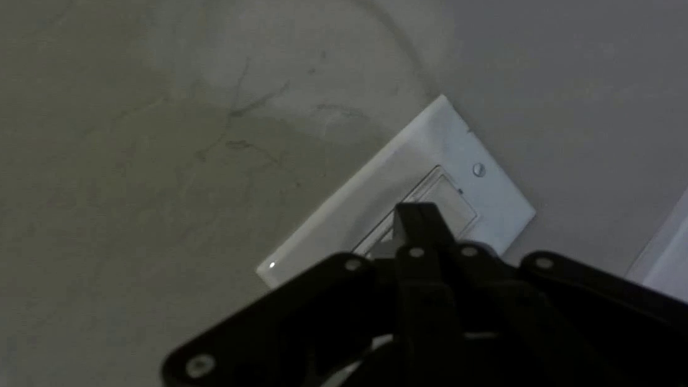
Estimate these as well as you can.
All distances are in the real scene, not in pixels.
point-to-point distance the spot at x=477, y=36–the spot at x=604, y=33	9.0 centimetres
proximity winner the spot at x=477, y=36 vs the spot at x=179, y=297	the spot at x=179, y=297
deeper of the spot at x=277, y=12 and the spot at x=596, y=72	the spot at x=596, y=72
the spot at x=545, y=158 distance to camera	25.2 centimetres
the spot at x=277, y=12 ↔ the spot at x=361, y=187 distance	8.7 centimetres
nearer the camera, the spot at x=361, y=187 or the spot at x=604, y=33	the spot at x=361, y=187
